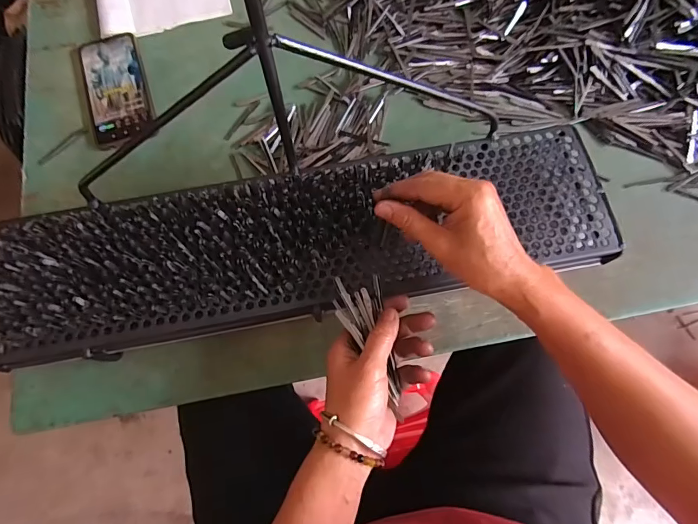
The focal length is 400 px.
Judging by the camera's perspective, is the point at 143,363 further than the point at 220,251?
Yes

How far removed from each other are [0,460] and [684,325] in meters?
1.766

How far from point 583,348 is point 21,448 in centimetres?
125.6

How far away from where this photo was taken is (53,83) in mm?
527

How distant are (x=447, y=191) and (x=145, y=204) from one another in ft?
0.945

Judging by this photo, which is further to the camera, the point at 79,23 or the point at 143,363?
the point at 79,23

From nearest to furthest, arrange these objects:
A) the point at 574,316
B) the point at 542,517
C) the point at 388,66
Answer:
1. the point at 574,316
2. the point at 542,517
3. the point at 388,66

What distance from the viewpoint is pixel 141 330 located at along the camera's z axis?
0.368m

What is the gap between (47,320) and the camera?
0.358 m

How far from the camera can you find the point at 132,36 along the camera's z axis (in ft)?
1.755

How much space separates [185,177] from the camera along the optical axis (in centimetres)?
48.7

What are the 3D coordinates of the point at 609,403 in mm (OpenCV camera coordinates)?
(188, 101, 296)

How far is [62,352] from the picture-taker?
0.368 metres

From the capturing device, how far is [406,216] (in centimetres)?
31.6

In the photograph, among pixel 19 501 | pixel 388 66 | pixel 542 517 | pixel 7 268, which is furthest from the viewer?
pixel 19 501

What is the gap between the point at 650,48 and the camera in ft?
1.592

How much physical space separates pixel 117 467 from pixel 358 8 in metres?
1.102

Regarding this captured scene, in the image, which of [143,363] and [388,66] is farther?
[388,66]

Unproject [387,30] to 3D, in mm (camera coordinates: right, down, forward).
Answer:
(50, -307, 533)

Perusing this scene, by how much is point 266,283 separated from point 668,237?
0.451 m

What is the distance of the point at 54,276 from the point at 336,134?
13.01 inches

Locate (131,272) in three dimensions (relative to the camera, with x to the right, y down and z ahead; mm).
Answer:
(-198, 9, 364)

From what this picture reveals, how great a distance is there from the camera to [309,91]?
51.6 centimetres
